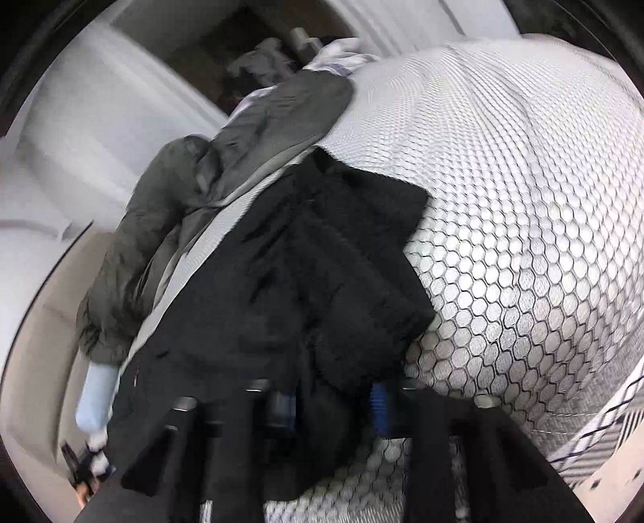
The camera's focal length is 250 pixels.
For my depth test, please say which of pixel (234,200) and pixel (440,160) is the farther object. pixel (234,200)
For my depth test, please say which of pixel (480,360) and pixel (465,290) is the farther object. pixel (465,290)
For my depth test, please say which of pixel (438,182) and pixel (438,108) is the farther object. pixel (438,108)
